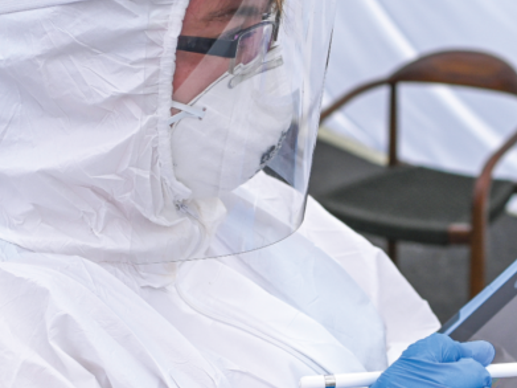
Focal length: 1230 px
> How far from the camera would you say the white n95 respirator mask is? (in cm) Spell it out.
Ninety-one centimetres.
